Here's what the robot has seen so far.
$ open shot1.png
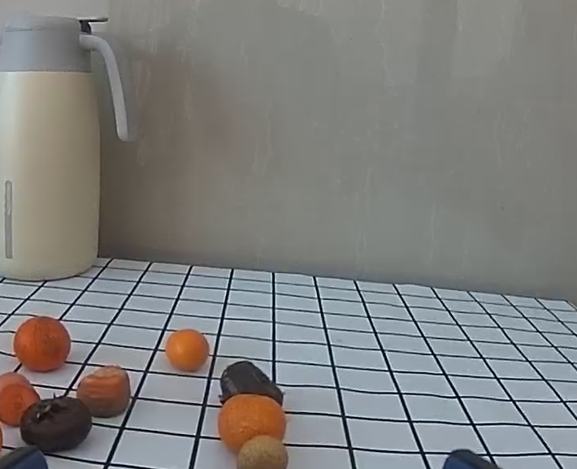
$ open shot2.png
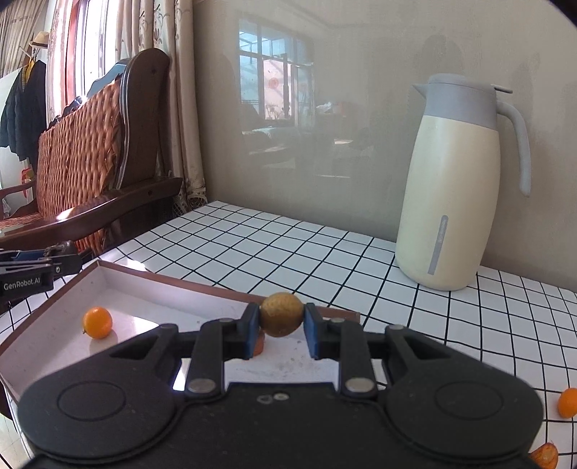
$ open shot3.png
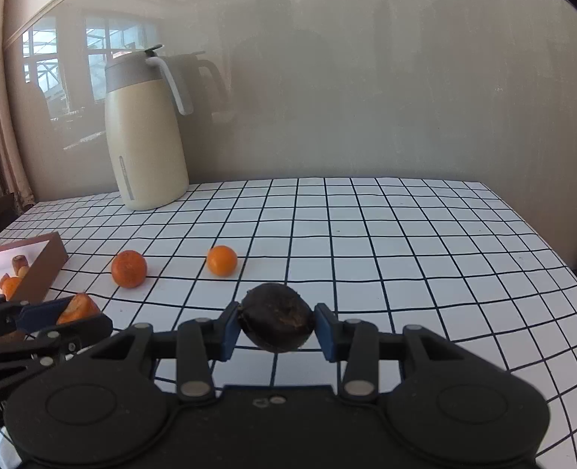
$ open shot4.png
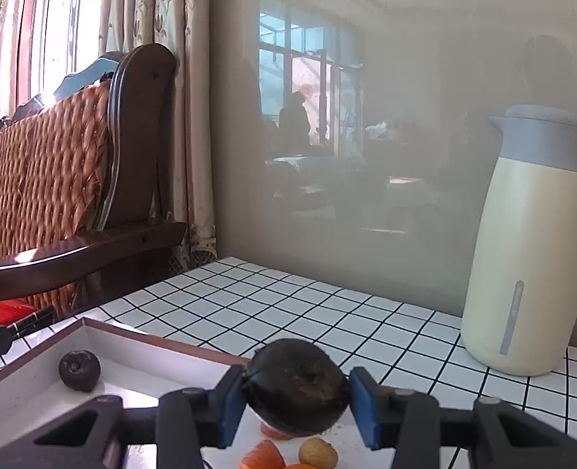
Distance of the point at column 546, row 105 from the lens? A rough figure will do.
roughly 38 cm
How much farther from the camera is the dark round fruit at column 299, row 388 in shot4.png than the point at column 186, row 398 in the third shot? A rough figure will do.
7 cm
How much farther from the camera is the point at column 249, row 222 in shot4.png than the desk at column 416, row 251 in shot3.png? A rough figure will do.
40 cm
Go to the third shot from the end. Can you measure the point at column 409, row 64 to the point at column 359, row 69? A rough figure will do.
roughly 9 cm
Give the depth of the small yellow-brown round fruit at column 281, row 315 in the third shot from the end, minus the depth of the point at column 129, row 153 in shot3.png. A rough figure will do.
-24 cm
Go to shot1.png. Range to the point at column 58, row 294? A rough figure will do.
roughly 55 cm
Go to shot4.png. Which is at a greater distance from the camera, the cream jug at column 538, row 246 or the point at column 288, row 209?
the point at column 288, row 209
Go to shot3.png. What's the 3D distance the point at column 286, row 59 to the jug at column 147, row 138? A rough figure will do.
roughly 26 cm
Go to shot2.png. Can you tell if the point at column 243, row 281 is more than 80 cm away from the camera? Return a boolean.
false
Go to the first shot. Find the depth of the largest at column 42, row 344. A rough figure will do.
roughly 39 cm
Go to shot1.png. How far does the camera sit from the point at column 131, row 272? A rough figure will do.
roughly 63 cm
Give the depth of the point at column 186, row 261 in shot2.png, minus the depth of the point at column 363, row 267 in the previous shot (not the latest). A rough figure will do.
11 cm
